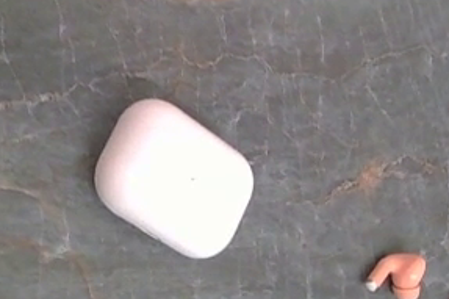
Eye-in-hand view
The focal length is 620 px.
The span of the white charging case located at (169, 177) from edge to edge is 0.057 meters.
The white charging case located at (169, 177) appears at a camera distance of 0.215 meters.
